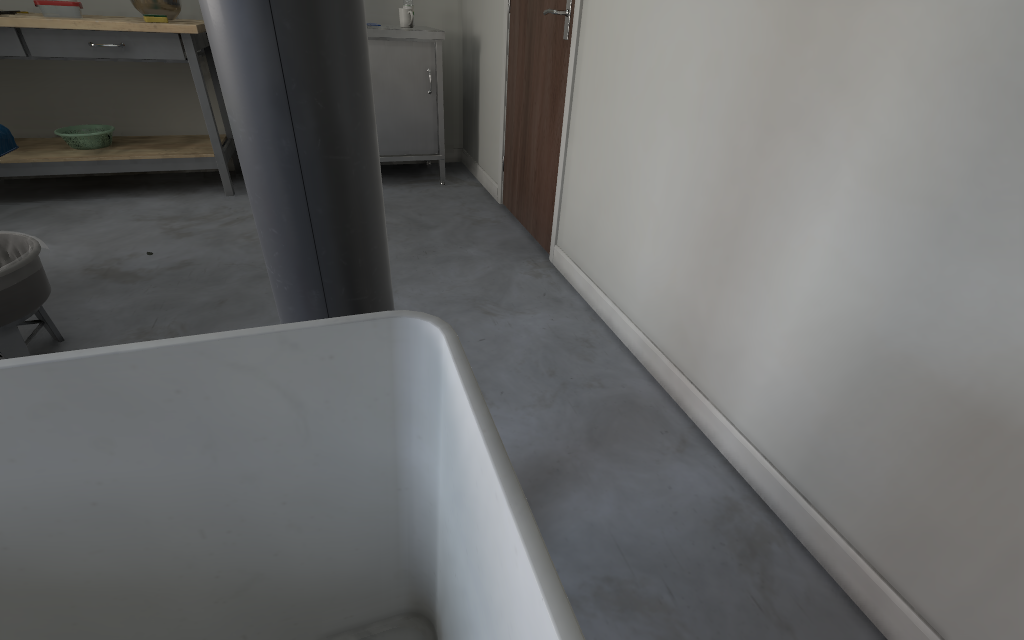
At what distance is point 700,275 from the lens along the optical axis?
1.35 m

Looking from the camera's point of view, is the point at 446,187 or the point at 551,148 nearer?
the point at 551,148

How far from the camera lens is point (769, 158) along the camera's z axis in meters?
1.08

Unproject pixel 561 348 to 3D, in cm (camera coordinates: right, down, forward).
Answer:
(17.9, 10.3, 173.6)

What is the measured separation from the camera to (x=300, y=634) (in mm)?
403

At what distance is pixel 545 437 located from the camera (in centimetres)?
136.9

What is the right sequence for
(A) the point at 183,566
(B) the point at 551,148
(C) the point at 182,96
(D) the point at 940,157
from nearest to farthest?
1. (A) the point at 183,566
2. (D) the point at 940,157
3. (B) the point at 551,148
4. (C) the point at 182,96

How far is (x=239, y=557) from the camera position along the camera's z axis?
341mm

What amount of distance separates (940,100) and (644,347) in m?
1.02

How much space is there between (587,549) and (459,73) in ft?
10.91

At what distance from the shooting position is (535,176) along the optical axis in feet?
7.92

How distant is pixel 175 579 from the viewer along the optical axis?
0.33m

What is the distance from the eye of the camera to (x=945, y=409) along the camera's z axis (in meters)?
0.82

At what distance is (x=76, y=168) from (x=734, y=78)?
3.21 meters

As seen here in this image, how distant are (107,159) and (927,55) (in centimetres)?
341.2

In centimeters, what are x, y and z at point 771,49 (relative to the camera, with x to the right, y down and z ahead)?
(56.4, -58.8, 104.3)

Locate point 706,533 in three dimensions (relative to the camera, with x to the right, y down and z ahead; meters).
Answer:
(0.461, 0.506, 1.137)

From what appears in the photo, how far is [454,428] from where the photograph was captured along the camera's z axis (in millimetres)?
269

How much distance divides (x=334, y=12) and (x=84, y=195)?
10.835 feet

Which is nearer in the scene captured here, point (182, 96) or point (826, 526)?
point (826, 526)

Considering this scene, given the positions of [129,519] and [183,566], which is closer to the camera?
[129,519]

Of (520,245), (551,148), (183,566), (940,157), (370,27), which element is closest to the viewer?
(183,566)

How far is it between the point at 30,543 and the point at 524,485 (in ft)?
3.40
